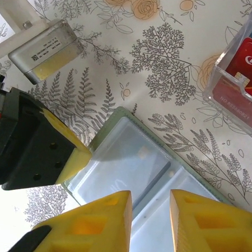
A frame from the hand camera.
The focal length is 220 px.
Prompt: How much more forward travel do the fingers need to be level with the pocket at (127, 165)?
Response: approximately 3.7 inches

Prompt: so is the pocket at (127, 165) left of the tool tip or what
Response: yes

